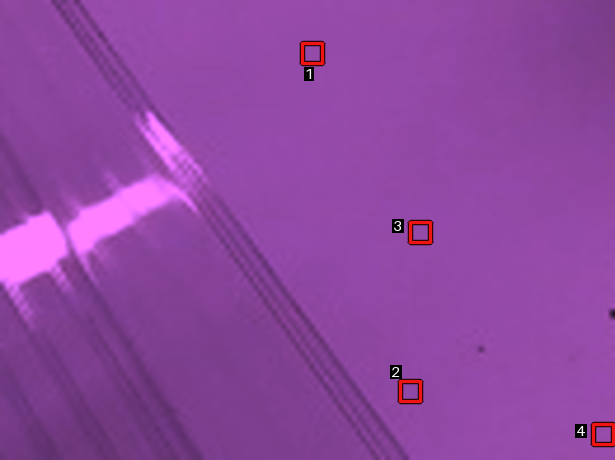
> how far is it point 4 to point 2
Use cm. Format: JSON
{"result_cm": 4.3}
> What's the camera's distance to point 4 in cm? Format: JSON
{"result_cm": 23.3}
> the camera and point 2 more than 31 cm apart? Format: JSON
{"result": false}
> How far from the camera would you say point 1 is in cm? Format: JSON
{"result_cm": 26.0}
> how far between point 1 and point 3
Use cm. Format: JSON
{"result_cm": 5.4}
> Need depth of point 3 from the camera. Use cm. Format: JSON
{"result_cm": 24.4}
